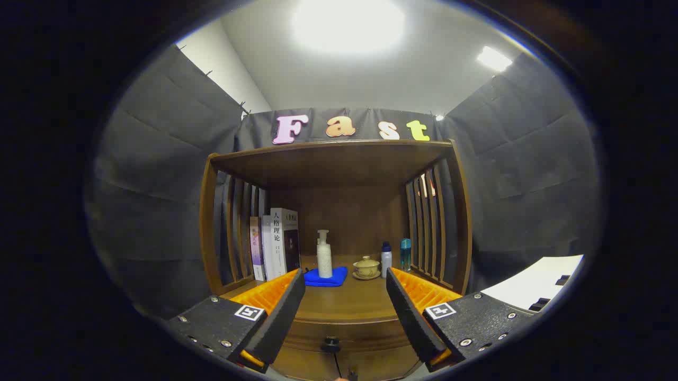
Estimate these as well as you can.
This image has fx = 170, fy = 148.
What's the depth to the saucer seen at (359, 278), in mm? 481 millimeters
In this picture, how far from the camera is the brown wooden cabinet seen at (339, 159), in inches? 14.4 inches
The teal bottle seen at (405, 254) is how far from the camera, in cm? 51.8 centimeters
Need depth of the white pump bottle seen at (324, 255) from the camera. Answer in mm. 499 millimeters
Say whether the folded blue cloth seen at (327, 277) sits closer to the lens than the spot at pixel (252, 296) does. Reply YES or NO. NO
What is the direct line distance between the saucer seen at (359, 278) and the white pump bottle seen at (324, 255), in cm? 13.8 centimeters
